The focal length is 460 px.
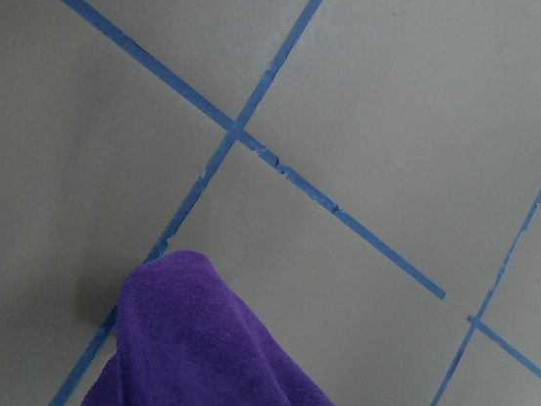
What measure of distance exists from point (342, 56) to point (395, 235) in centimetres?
19.1

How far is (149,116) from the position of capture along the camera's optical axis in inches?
13.37

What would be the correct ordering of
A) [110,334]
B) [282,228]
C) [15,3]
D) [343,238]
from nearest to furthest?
1. [15,3]
2. [110,334]
3. [282,228]
4. [343,238]

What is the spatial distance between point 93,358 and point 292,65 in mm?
286

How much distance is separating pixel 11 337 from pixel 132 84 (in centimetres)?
19.9

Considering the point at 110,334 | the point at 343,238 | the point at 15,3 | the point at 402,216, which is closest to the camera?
the point at 15,3

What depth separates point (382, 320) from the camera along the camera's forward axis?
1.603ft

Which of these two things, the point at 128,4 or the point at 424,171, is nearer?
the point at 128,4

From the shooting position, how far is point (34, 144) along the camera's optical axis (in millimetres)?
305

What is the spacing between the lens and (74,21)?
1.003ft

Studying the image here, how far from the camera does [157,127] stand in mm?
344

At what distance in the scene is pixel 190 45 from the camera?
0.347 metres

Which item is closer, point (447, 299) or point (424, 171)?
point (424, 171)

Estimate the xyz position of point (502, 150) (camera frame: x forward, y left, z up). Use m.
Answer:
(0.545, -0.274, 0.062)

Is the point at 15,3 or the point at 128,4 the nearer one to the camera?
the point at 15,3

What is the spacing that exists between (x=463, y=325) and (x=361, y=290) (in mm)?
174

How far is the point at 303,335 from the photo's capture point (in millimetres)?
440

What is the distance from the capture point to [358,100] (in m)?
0.432

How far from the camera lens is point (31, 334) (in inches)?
12.66

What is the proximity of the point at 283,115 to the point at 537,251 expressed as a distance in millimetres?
425

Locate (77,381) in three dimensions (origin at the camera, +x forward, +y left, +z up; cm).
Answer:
(34.1, 14.5, -13.5)

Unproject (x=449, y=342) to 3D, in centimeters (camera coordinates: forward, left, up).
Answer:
(54.8, -21.2, -16.5)

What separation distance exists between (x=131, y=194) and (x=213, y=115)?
9.0 cm
